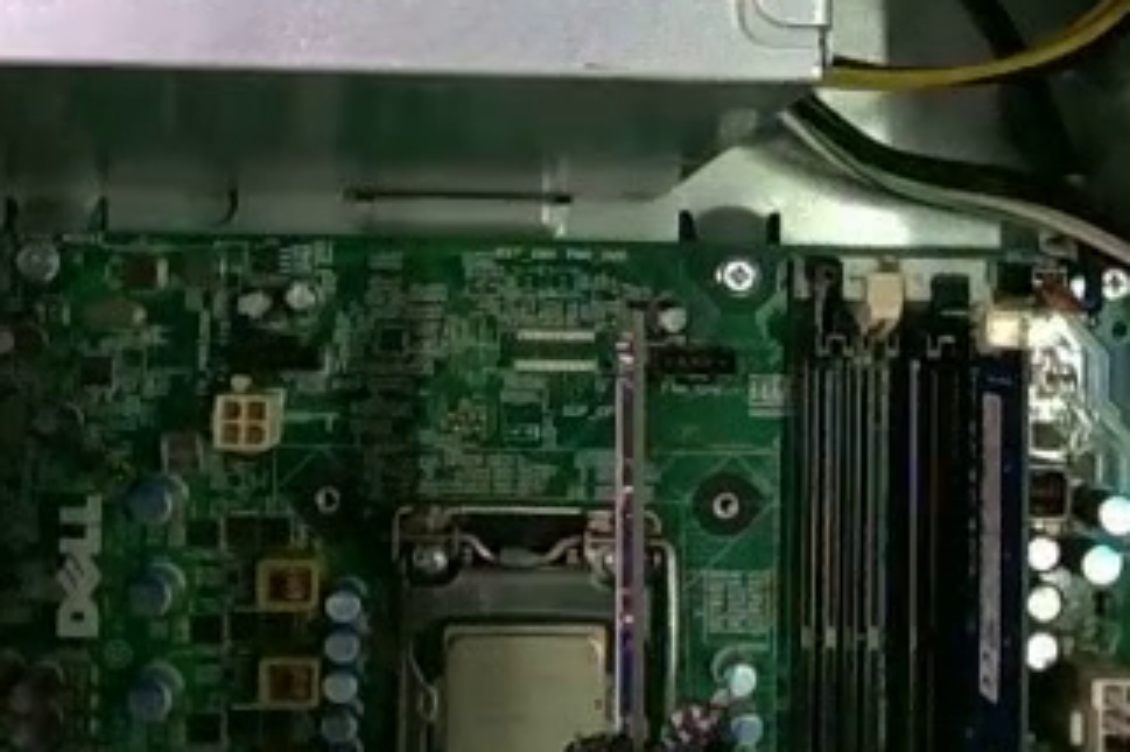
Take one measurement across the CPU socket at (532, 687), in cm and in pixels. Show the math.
Actual span ≈ 3.8 cm
Opposite edges: (405, 689), (612, 687)
Apparent span = √((612 - 405)² + (689 - 687)²) = 207 px
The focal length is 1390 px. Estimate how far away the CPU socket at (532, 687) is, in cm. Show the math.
Depth = focal length × actual span / apparent span = 1390 × 3.8 / 207 = 25.5 cm
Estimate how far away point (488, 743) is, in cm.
25.6
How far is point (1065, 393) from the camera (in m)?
0.266
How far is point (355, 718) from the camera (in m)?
0.256
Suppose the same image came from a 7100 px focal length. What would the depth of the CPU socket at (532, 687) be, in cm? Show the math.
Depth = focal length × actual span / apparent span = 7100 × 3.8 / 207 = 130.3 cm
